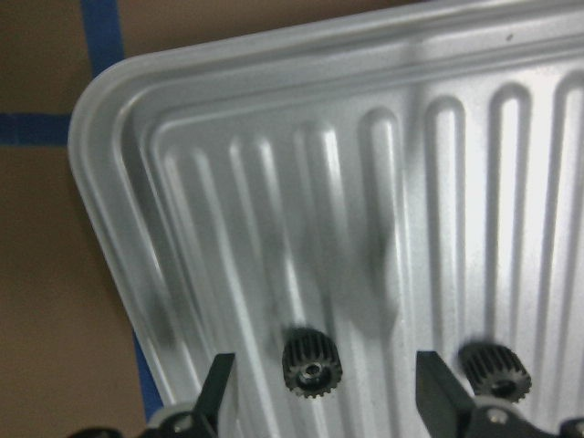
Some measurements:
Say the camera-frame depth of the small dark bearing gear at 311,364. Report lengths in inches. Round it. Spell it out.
six inches
